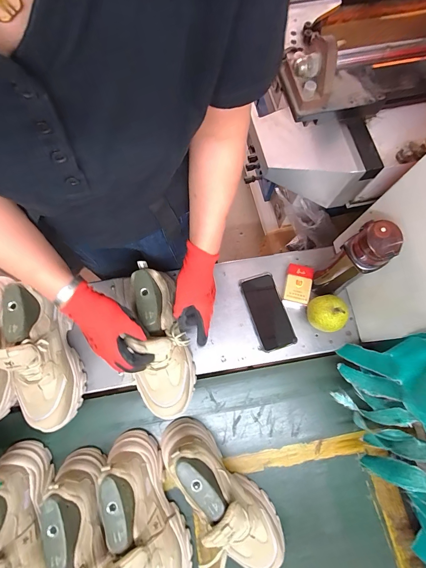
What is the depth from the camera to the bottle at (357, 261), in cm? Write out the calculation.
Edge pixels: (314, 295), (398, 226)
Actual size across the view ≈ 20.4 cm
Apparent size = √((398 − 314)² + (295 − 226)²) = 109 px
Focal length ≈ 290 px
Depth = focal length × actual size ÷ apparent size = 290 × 20.4 ÷ 109 = 54.3 cm
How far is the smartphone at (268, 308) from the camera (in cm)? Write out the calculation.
Edge pixels: (254, 276), (281, 348)
Actual size across the view ≈ 17.0 cm
Apparent size = √((281 − 254)² + (348 − 276)²) = 77 px
Depth = focal length × actual size ÷ apparent size = 290 × 17.0 ÷ 77 = 64.0 cm
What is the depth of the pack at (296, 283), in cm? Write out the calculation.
Edge pixels: (301, 265), (294, 308)
Actual size across the view ≈ 9.7 cm
Apparent size = √((301 − 294)² + (308 − 265)²) = 44 px
Depth = focal length × actual size ÷ apparent size = 290 × 9.7 ÷ 44 = 63.9 cm
